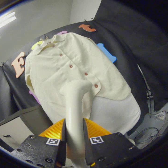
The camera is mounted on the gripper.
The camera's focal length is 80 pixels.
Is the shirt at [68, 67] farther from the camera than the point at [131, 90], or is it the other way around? point at [131, 90]
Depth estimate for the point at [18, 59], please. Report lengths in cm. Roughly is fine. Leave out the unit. 65
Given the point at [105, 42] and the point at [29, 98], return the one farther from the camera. point at [105, 42]
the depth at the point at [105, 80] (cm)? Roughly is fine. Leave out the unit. 32
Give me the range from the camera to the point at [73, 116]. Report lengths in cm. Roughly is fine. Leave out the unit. 12
